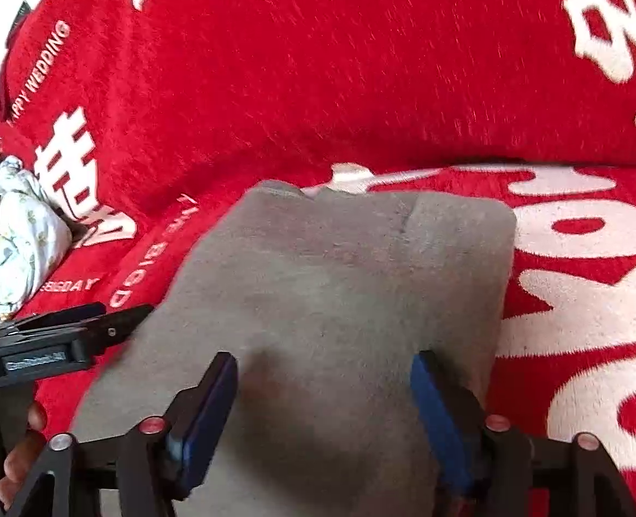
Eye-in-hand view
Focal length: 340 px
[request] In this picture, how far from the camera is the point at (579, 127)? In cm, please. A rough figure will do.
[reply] Roughly 19 cm from the viewpoint.
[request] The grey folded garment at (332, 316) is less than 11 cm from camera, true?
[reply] no
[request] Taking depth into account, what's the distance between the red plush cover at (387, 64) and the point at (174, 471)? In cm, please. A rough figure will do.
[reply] I get 26 cm.
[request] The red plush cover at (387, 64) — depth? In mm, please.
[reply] Roughly 217 mm from the viewpoint.
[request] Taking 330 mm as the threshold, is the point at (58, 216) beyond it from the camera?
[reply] yes
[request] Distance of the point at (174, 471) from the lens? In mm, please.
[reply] I'd say 61 mm.
